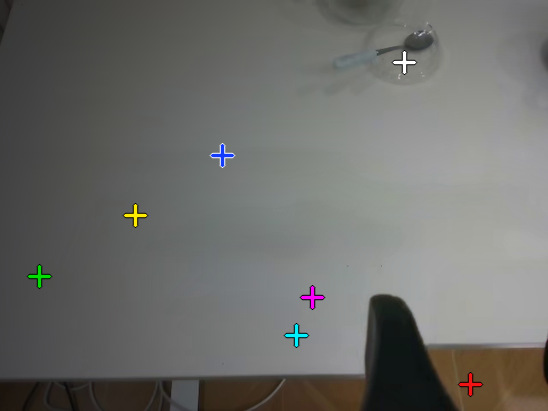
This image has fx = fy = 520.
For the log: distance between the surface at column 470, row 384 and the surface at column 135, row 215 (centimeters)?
99.0 cm.
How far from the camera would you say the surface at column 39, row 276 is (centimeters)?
48.3 cm.
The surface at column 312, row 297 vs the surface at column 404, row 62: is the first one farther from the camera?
No.
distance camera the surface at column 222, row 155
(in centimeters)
53.8 cm.
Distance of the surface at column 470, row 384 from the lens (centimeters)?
121.2 cm.
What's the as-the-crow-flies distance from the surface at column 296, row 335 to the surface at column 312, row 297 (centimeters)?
3.7 cm.
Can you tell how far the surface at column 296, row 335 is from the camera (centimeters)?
45.9 cm.
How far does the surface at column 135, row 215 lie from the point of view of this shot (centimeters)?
50.9 cm.
